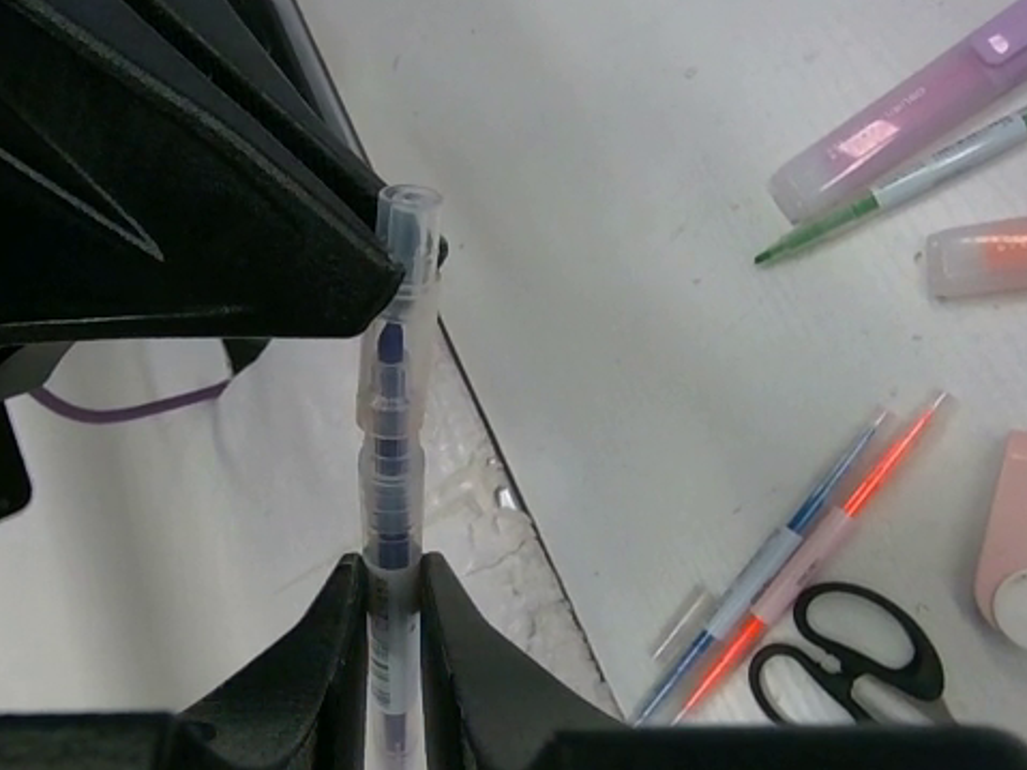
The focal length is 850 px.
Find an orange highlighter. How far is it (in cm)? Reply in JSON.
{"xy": [830, 535], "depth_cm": 29.6}
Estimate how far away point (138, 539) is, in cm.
49.2
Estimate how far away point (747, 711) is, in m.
0.308
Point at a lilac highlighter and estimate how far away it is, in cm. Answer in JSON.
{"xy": [1025, 37], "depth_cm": 27.7}
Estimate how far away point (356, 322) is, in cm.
10.5
